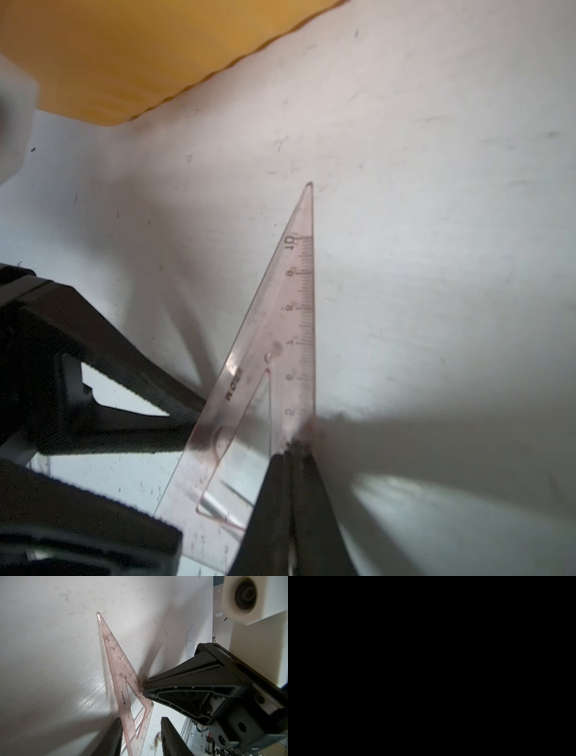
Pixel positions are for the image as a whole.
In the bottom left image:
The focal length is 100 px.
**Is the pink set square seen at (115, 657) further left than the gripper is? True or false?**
true

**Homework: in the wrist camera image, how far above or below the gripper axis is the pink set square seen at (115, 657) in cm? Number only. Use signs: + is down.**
-5.4

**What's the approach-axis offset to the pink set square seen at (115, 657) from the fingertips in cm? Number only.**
1.8

